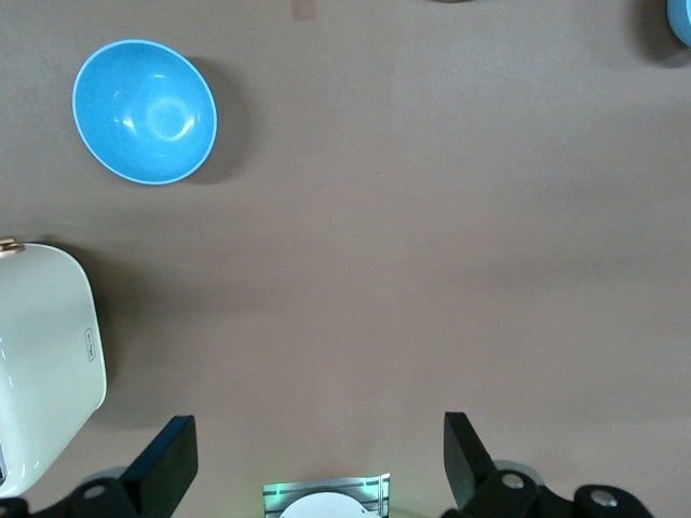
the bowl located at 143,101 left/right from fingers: left by 21 centimetres
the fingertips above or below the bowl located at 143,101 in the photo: below
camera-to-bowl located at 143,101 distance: 44 centimetres
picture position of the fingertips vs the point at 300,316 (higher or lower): lower
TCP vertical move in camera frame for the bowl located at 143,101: up
